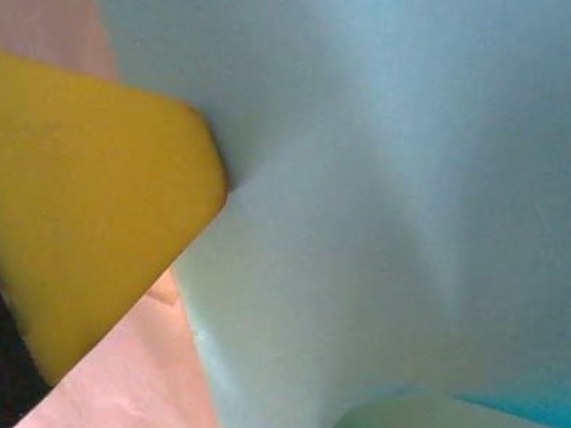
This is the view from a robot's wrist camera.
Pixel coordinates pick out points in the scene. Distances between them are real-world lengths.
distance the point at (508, 318) and the point at (249, 408) Answer: 5.4cm
ok so the point at (206, 180) and the point at (3, 200), which one is further away from the camera in this shot Answer: the point at (206, 180)
Ranking the point at (508, 318) and the point at (249, 408) by distance from the camera, which comes out farther? Answer: the point at (249, 408)
